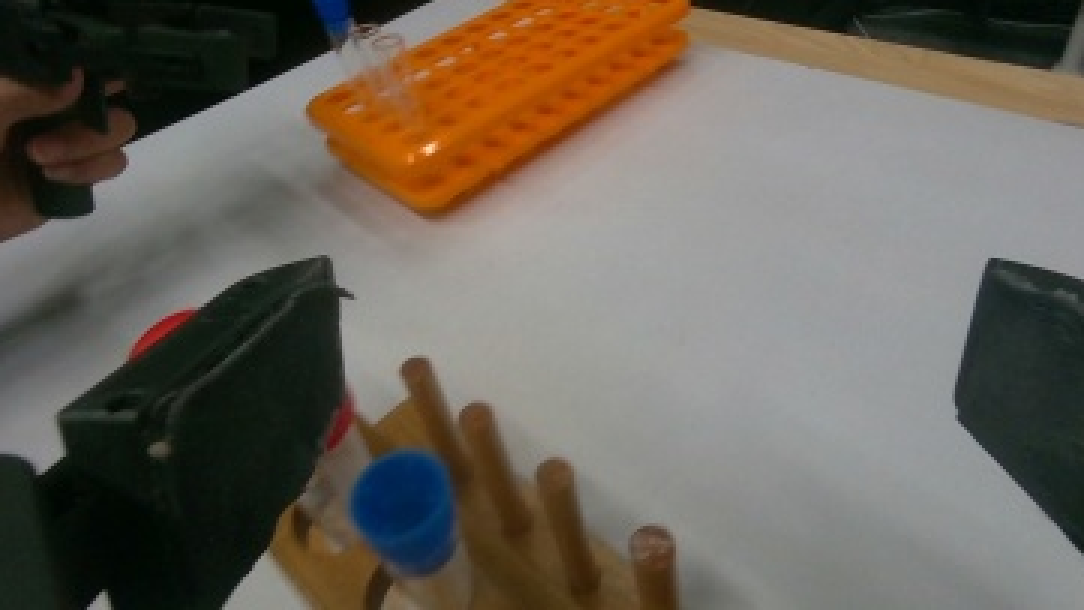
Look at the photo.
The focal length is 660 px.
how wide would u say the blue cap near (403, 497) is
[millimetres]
17
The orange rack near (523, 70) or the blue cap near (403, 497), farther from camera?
orange rack
